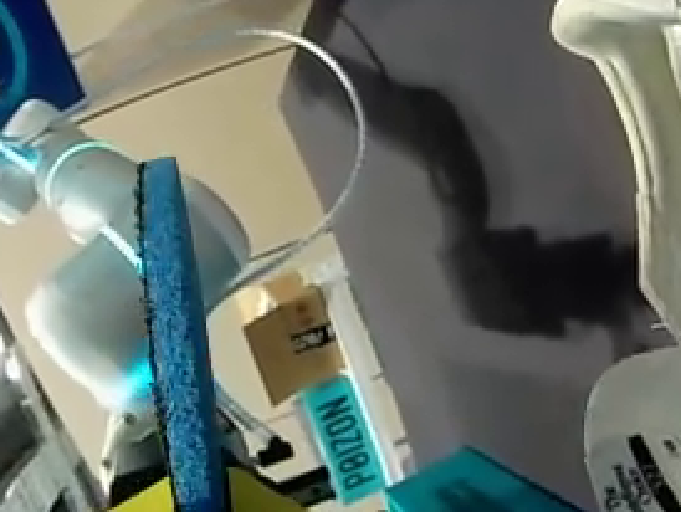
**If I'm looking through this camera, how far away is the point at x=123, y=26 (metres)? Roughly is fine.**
1.96

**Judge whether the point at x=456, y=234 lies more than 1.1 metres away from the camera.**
No

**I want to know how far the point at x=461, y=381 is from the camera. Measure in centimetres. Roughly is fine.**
67

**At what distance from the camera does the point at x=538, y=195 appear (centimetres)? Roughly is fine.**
40

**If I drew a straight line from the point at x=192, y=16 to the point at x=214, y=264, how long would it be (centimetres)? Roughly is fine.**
203

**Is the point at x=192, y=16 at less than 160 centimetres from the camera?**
No

